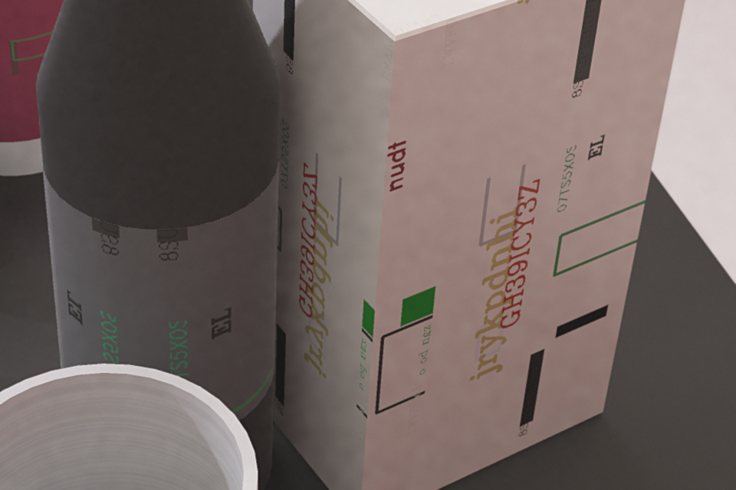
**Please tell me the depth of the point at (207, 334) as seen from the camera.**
444 millimetres

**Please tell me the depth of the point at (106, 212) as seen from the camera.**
416 millimetres

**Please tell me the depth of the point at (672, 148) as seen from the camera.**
2226 millimetres

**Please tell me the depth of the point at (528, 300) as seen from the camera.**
478 millimetres

